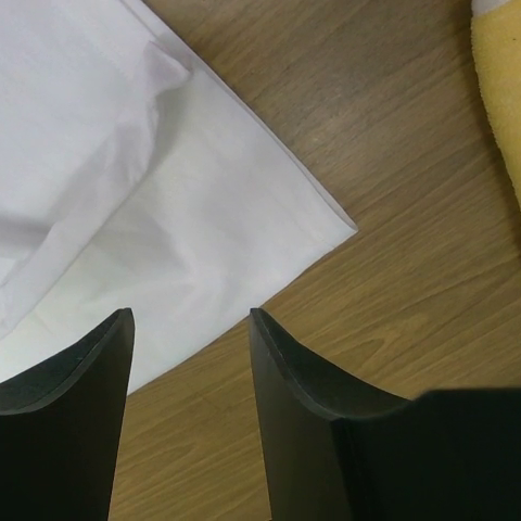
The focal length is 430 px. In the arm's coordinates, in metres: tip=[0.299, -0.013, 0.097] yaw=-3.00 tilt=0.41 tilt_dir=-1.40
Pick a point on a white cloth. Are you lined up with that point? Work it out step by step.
White cloth: at (227, 219)
Spot straight below the gripper: (196, 229)
Gap right in the picture ≈ 0.016 m
Gap up in the picture ≈ 0.005 m
Picture right, in the arm's axes = (cos(yaw), sin(yaw)) = (cos(-3.00), sin(-3.00)) = (-0.990, -0.141)
Picture up, in the arm's axes = (-sin(yaw), cos(yaw)) = (0.141, -0.990)
Move = gap right × picture right + gap up × picture up = 0.016 × (-0.990, -0.141) + 0.005 × (0.141, -0.990) = (-0.015, -0.007) m
New position = tip + move = (0.299, -0.013) + (-0.015, -0.007) = (0.284, -0.020) m
Length of the move = √((-0.015)² + (-0.007)²) = 0.017 m
Lined up (within 0.02 m)? 0.017 < 0.02, so yes
